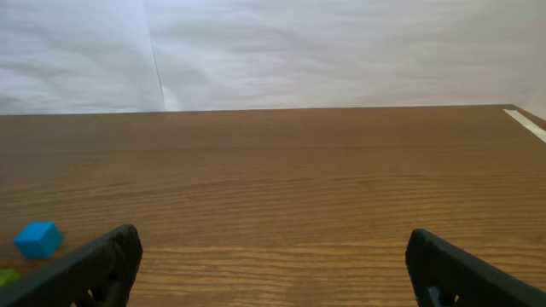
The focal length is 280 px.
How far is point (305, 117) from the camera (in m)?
0.601
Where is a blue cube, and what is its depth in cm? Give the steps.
Pixel: (38, 240)
Endpoints: (26, 226), (52, 252)
Size in the image = √((52 − 26)² + (252 − 226)²) = 37 px
Actual size ≈ 4.0 cm
Depth = focal length × actual size / size in the image = 280 × 4.0 / 37 = 30.3 cm
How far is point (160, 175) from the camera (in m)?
0.429
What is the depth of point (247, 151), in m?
0.488
